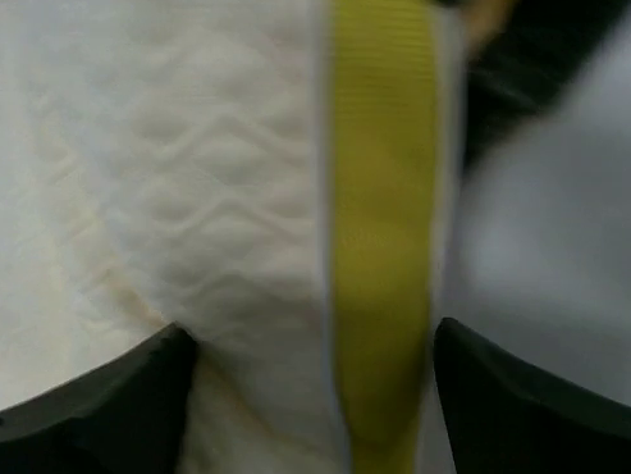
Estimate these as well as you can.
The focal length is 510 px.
- What's the depth of the pillow at [161, 172] in this frame? [cm] Number only.
= 13.9
- For point [58, 466] and point [544, 328], which is farther from the camera?
= point [544, 328]
- Estimate the distance between the camera and point [506, 286]. [cm] Number only.
= 14.1
- How far back from the lens is point [378, 278]? [cm] Number only.
= 12.2
- 20 cm: is point [442, 186] farther than that from the camera?
= nope
- Ranking point [513, 374] and point [353, 204] by distance from the camera, which comes out farther?
= point [353, 204]
